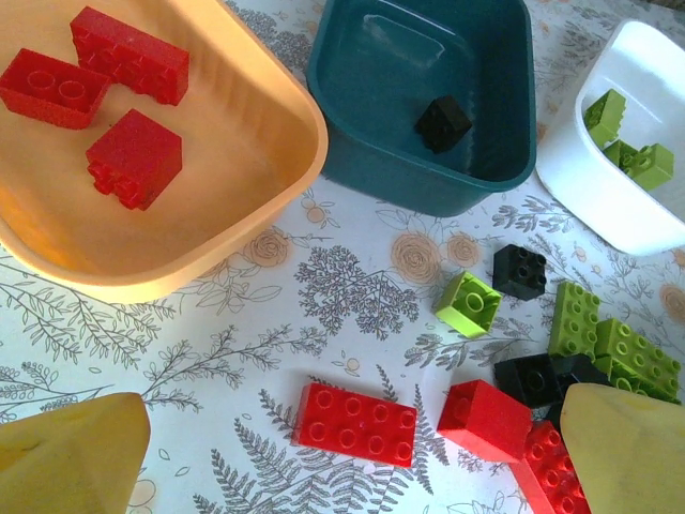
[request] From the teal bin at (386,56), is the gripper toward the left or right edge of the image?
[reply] Left
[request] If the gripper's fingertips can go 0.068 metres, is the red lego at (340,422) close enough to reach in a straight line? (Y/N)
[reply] N
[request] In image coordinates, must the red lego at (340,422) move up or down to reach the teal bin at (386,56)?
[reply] Up
